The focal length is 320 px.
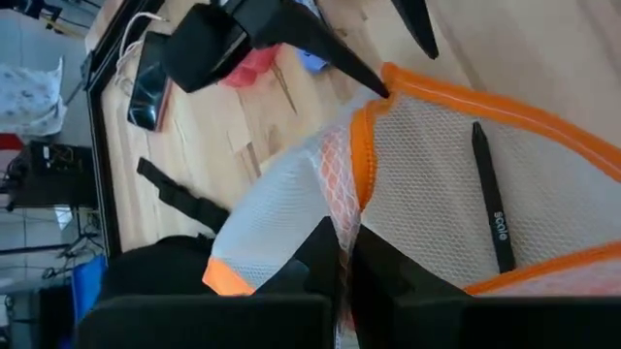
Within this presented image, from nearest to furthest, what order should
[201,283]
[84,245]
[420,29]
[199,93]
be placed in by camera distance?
[420,29]
[201,283]
[199,93]
[84,245]

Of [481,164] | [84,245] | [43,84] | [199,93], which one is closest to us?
[481,164]

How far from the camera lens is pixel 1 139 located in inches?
115.59

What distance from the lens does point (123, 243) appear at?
0.544 m

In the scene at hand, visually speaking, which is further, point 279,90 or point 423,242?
point 279,90

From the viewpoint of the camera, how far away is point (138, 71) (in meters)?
0.496

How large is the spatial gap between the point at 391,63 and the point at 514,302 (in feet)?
0.845

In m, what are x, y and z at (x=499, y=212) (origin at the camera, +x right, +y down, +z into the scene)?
(0.126, 0.024, 0.211)

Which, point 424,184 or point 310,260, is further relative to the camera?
point 424,184

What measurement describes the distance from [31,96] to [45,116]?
246mm

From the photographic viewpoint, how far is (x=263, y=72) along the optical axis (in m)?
0.359

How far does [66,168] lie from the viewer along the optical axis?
2.078 meters

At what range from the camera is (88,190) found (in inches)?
89.09

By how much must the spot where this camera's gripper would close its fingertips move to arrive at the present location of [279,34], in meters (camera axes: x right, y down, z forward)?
(-0.027, -0.089, 0.045)

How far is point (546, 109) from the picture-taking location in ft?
0.665

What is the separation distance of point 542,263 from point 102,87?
0.753 m

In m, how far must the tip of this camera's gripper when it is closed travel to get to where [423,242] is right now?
0.156

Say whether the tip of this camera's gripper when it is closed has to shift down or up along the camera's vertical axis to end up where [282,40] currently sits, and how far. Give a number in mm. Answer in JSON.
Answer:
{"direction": "up", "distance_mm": 87}

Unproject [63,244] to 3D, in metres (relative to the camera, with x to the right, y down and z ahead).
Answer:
(-2.233, 0.605, 2.777)

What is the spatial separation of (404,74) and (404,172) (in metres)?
0.081

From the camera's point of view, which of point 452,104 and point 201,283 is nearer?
point 452,104

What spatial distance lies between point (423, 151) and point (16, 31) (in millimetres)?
4466

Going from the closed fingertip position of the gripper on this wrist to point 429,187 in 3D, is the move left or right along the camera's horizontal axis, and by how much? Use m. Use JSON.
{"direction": "right", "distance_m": 0.080}

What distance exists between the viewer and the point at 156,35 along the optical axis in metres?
0.479

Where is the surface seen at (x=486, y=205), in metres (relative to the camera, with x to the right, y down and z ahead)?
(0.120, 0.019, 0.217)

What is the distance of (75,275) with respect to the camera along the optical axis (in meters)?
1.430

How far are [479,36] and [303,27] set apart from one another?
151mm
